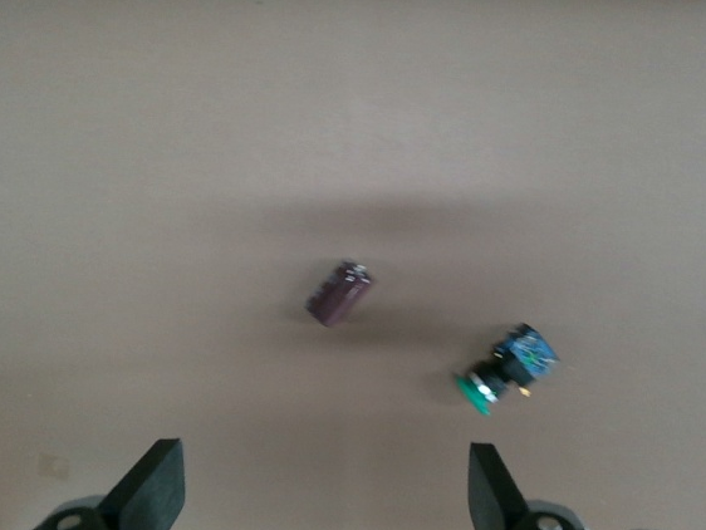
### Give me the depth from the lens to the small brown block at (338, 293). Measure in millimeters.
Seen from the camera, the small brown block at (338, 293) lies at a depth of 385 mm.

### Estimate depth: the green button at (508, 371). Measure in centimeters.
In this image, the depth of the green button at (508, 371) is roughly 38.9 cm.

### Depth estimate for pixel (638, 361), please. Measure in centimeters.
From where the picture was taken, pixel (638, 361) is about 40.6 cm away.

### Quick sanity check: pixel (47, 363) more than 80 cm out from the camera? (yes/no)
No.

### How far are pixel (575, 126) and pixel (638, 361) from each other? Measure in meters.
The estimated distance from pixel (638, 361) to pixel (575, 126) is 0.205 m.

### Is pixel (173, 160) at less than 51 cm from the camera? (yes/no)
Yes.

